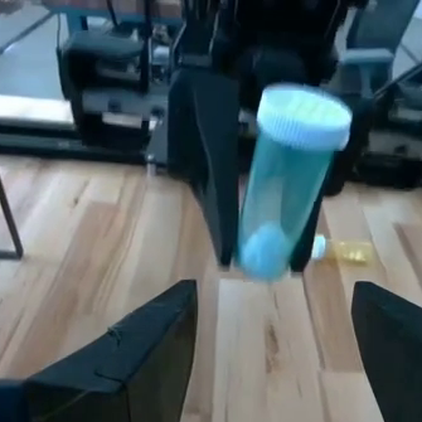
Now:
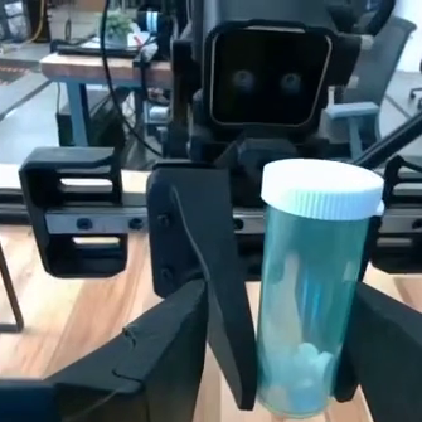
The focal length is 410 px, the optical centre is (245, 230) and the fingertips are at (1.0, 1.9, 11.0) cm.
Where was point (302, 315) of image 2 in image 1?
[278, 205]
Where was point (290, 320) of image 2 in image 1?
[269, 206]
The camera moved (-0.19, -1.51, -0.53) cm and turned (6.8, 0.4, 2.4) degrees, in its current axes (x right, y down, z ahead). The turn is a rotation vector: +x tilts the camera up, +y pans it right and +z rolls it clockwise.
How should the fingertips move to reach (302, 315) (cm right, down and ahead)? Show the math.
Match in image 1: (278, 205)
Lens distortion: small
Without the rotation = (278, 205) rotated by (-6.8, -0.4, -2.4) degrees = (275, 252)
Shift in y = 252 − 315 = -63 px
Pixels from centre = 252 − 230 = 22 px
Depth = (focal length × move down − pixels from centre × move ahead) ÷ shift = (410 × (-1.51) − 22 × (-0.53)) ÷ (-63) = (-619.1 − (-11.66)) ÷ (-63) = -607.44 ÷ (-63) = 9.6 cm
Right of the camera = (x − centre x) × depth ÷ focal length = (302 − 245) × 9.6 ÷ 410 = 1.3 cm
Down from the camera = (y − centre y) × depth ÷ focal length = (315 − 230) × 9.6 ÷ 410 = 2.0 cm
From the fingertips = (right, down, depth) − fingertips = (1.3, 2.0, 9.6) − (1.0, 1.9, 11.0) = (0.3, 0.1, -1.4) cm
If I closed now, would that point be between the fingertips? yes
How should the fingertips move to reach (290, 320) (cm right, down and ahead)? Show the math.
Match in image 1: (269, 206)
Lens distortion: small
Without the rotation = (269, 206) rotated by (-6.8, -0.4, -2.4) degrees = (266, 254)
Shift in y = 254 − 320 = -66 px
Pixels from centre = 254 − 230 = 24 px
Depth = (focal length × move down − pixels from centre × move ahead) ÷ shift = (410 × (-1.51) − 24 × (-0.53)) ÷ (-66) = (-619.1 − (-12.72)) ÷ (-66) = -606.38 ÷ (-66) = 9.2 cm
Right of the camera = (x − centre x) × depth ÷ focal length = (290 − 245) × 9.2 ÷ 410 = 1.0 cm
Down from the camera = (y − centre y) × depth ÷ focal length = (320 − 230) × 9.2 ÷ 410 = 2.0 cm
From the fingertips = (right, down, depth) − fingertips = (1.0, 2.0, 9.2) − (1.0, 1.9, 11.0) = (0.0, 0.1, -1.8) cm
If I closed now, would that point be between the fingertips? yes
